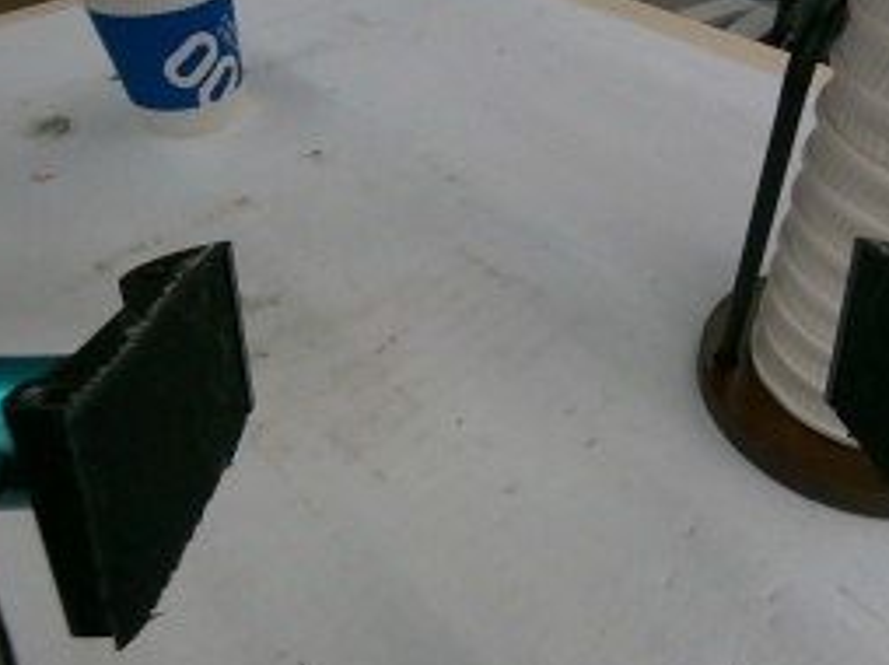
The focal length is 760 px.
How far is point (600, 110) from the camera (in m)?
0.418
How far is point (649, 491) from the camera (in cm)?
23.7
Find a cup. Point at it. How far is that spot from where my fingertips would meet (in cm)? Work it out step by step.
Where the fingertips would meet: at (539, 369), depth ≈ 11.2 cm
Cup: at (176, 26), depth ≈ 36.4 cm
Ahead = object depth - fingertip depth = 36.4 - 11.2 = 25.2 cm
Right of the fingertips ≈ -15.4 cm
Down from the fingertips ≈ -15.0 cm
Straight-line distance = √(ahead² + right² + down²) = √(25.2² + (-15.4)² + (-15.0)²) = 33.1 cm
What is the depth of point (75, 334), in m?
0.296
